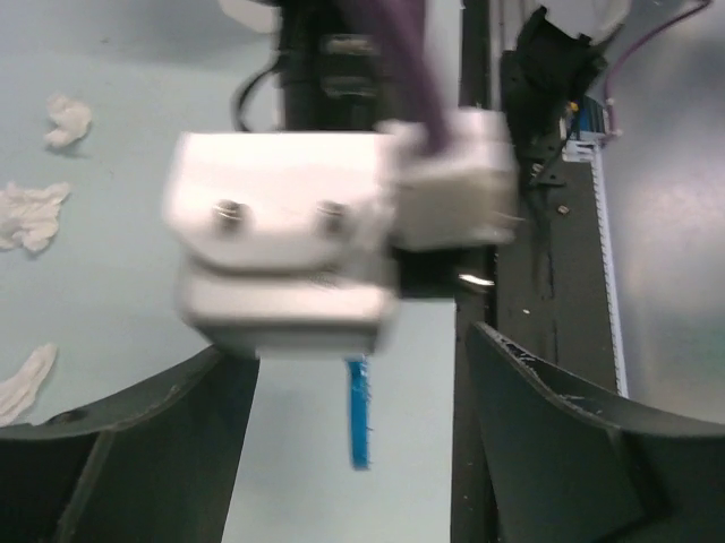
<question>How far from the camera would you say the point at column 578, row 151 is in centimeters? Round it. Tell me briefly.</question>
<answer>Looks like 53cm.</answer>
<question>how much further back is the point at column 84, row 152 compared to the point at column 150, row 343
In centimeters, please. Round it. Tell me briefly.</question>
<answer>Depth difference is 8cm.</answer>
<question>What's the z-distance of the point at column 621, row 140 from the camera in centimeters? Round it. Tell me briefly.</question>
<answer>54cm.</answer>
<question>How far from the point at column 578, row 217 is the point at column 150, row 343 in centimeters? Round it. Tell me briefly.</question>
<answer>It's about 47cm.</answer>
